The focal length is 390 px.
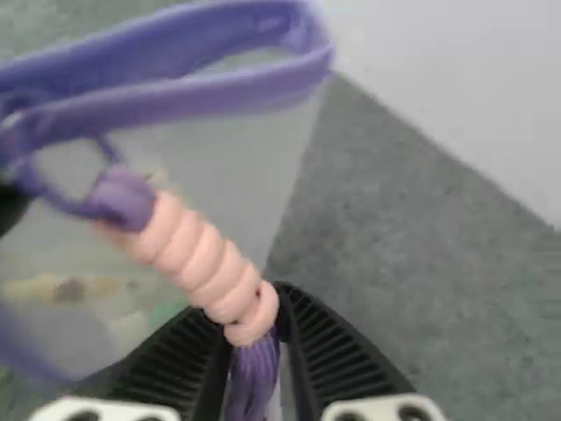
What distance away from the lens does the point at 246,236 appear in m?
0.310

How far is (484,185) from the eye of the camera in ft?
1.425

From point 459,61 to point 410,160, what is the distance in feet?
0.335

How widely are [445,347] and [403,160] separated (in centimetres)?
18.4

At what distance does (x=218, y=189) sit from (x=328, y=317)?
22.8 centimetres

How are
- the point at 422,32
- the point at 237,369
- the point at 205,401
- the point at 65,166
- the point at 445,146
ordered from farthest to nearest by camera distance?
the point at 445,146
the point at 422,32
the point at 65,166
the point at 237,369
the point at 205,401

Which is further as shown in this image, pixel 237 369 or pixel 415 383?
pixel 415 383

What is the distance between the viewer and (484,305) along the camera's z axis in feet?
1.182

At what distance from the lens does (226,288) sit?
0.303 feet

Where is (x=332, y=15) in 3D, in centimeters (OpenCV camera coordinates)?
(4.4, -19.7, 40.0)

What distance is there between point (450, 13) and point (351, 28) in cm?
9.4

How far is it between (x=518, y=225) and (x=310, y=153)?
241 mm

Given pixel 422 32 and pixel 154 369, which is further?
pixel 422 32

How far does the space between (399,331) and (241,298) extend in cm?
25.8

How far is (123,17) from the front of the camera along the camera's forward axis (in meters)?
0.367

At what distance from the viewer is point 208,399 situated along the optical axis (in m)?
0.085

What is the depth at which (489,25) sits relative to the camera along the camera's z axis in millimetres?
343

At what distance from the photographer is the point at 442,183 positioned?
414 mm

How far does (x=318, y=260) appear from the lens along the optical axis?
32.3 cm

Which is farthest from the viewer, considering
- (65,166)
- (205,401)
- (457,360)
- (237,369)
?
(457,360)

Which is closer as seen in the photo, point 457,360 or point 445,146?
point 457,360

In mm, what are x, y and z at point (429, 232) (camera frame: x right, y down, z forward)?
(134, 21, 377)

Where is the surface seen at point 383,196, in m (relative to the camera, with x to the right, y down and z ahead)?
(0.091, -0.015, 0.378)
